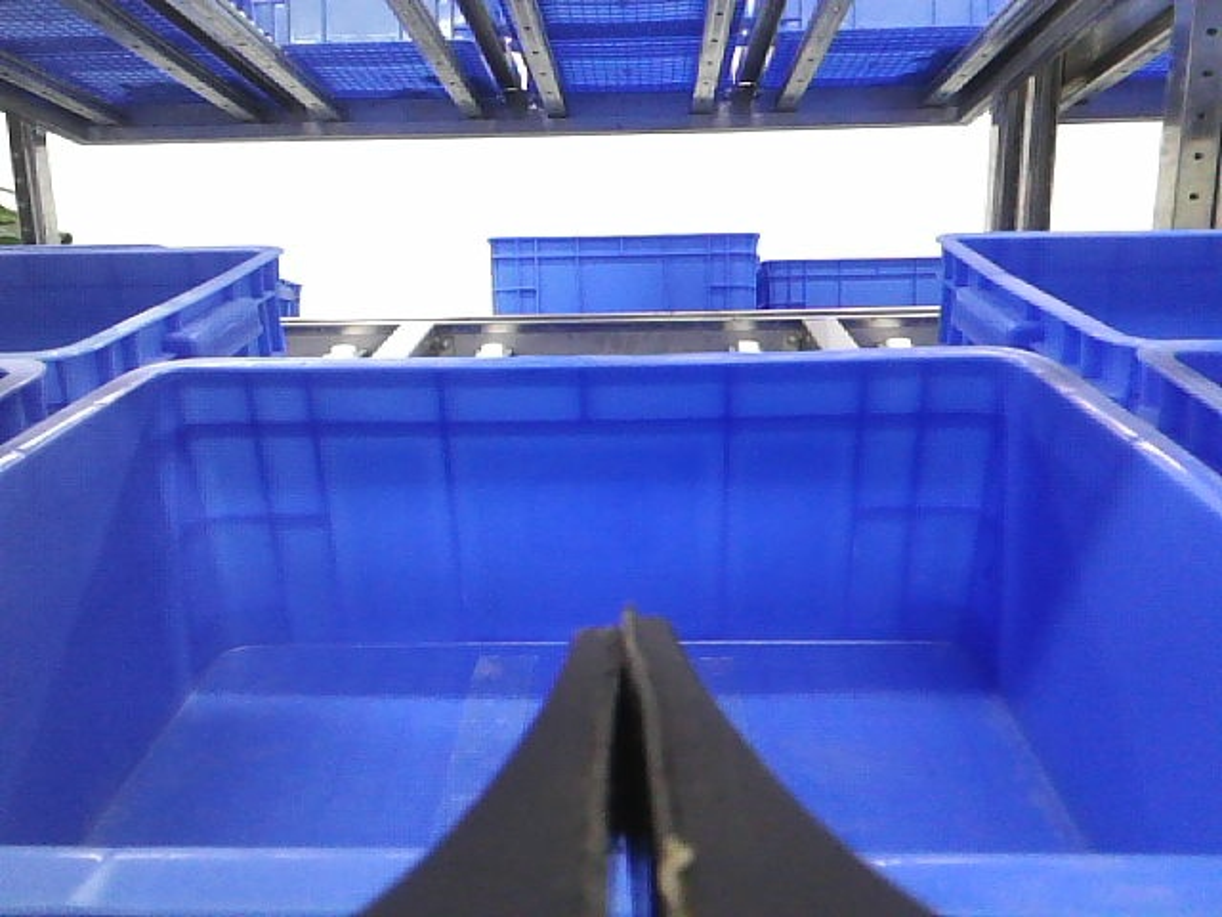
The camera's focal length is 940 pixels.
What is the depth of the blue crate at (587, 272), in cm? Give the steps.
True size: about 42.2 cm
Edges: (493, 276), (755, 271)
Size in the image = sqrt((755 - 493)^2 + (276 - 271)^2) = 262 px
Distance = focal length * true size / size in the image = 940 * 42.2 / 262 = 151.4 cm
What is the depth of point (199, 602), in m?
0.482
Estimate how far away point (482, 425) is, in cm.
46.1
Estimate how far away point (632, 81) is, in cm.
197.9
